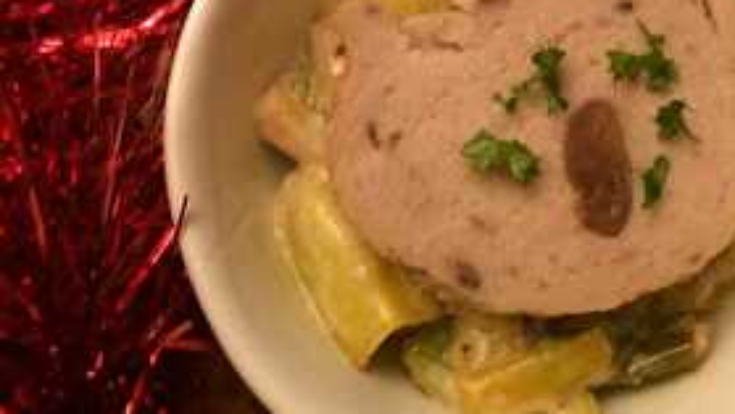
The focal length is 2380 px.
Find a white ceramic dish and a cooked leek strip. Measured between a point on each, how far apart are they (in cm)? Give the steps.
White ceramic dish: at (285, 1), depth ≈ 27.5 cm
Cooked leek strip: at (343, 270), depth ≈ 26.9 cm
Difference in the image plane ≈ 3.1 cm
Depth difference = 27.5 - 26.9 = 0.6 cm
Straight-line distance = √(difference in the image plane² + depth difference²) = √(3.1² + 0.6²) = 3.2 cm
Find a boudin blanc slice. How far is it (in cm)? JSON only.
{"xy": [578, 135], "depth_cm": 26.6}
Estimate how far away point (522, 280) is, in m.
0.263
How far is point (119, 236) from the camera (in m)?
0.273
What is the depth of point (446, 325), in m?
0.272
